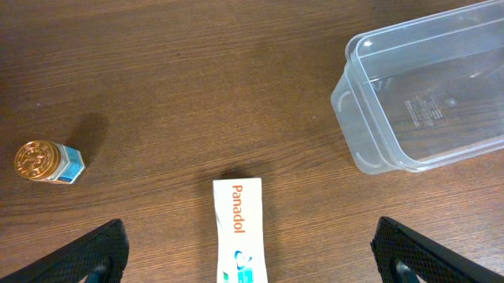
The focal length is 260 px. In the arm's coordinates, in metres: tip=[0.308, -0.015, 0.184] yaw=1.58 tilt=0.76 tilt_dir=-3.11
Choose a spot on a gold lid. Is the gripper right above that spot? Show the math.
Gold lid: at (39, 156)
Where the gripper would land: (253, 225)
Gap right in the picture ≈ -0.208 m
Gap up in the picture ≈ 0.060 m
Picture right, in the arm's axes = (cos(yaw), sin(yaw)) = (cos(1.58), sin(1.58)) = (-0.009, 1.000)
Picture up, in the arm's axes = (-sin(yaw), cos(yaw)) = (-1.000, -0.009)
Move = gap right × picture right + gap up × picture up = -0.208 × (-0.009, 1.000) + 0.060 × (-1.000, -0.009) = (-0.058, -0.209) m
New position = tip + move = (0.308, -0.015) + (-0.058, -0.209) = (0.250, -0.224) m
Length of the move = √((-0.058)² + (-0.209)²) = 0.217 m
Lined up (within 0.02 m)? 0.217 ≥ 0.02, so no
